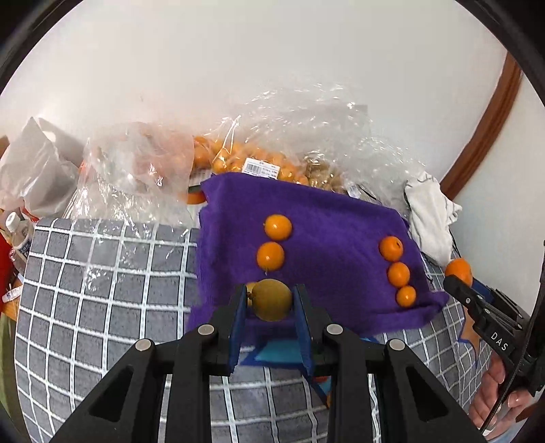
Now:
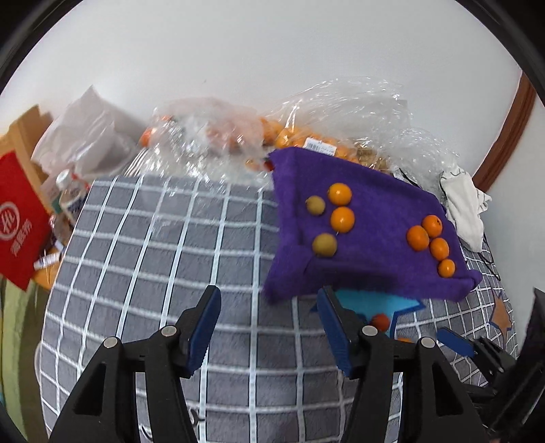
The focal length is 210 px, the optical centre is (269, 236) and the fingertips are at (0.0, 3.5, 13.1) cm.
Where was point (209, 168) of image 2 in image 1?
[137, 207]
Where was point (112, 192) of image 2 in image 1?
[50, 239]
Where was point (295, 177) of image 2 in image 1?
[222, 214]
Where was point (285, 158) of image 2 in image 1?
[217, 188]
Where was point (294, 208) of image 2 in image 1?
[219, 252]
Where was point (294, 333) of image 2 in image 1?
[223, 388]
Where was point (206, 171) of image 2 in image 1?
[134, 211]
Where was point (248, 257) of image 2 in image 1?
[173, 312]
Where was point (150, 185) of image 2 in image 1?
[82, 230]
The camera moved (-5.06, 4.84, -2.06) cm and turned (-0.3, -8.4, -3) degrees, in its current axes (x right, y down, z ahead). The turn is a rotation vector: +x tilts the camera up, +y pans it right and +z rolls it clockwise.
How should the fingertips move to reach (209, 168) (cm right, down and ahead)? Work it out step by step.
Match in image 1: (137, 207)
Lens distortion: noticeable, but triangulation still works here
Without the rotation = (137, 207) rotated by (0.3, 8.4, 3) degrees = (178, 202)
Parallax in y = 202 - 168 = 34 px
Pixels from centre = 202 - 236 = -34 px
Depth = (focal length · move down - pixels from centre · move ahead) / parallax = (210 · 4.84 - (-34) · (-2.06)) / 34 = (1016.4 - 70.04) / 34 = 946.36 / 34 = 27.8 cm
Right of the camera ≈ -8.4 cm
Down from the camera ≈ -9.7 cm
From the fingertips = (right, down, depth) - fingertips = (-8.4, -9.7, 27.8) - (0.0, 3.5, 13.1) = (-8.4, -13.2, 14.7) cm
Between the fingers? no
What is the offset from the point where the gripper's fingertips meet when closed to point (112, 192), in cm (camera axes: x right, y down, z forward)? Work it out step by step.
Match in image 1: (50, 239)
Lens distortion: too large to triangulate
Depth ≈ 22.6 cm
Right of the camera ≈ -21.7 cm
Down from the camera ≈ -6.1 cm
From the fingertips = (right, down, depth) - fingertips = (-21.7, -6.1, 22.6) - (0.0, 3.5, 13.1) = (-21.7, -9.6, 9.5) cm
Between the fingers? no
